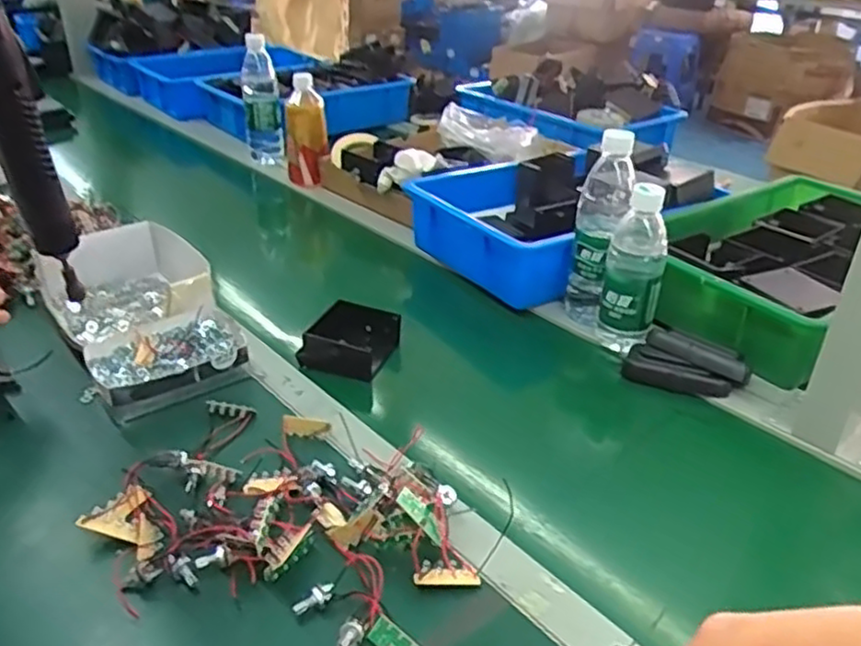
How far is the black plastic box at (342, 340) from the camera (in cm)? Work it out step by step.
Opposite edges: (305, 330), (393, 352)
Real span ≈ 10.0 cm
Span in pixels = √((393 - 305)² + (352 - 330)²) = 91 px
Focal length ≈ 710 px
Distance = focal length · real span / span in pixels = 710 · 10.0 / 91 = 78.0 cm
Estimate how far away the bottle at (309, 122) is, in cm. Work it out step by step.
Opposite edges: (304, 72), (308, 187)
Real span ≈ 19.7 cm
Span in pixels = √((308 - 304)² + (187 - 72)²) = 115 px
Distance = focal length · real span / span in pixels = 710 · 19.7 / 115 = 121.6 cm
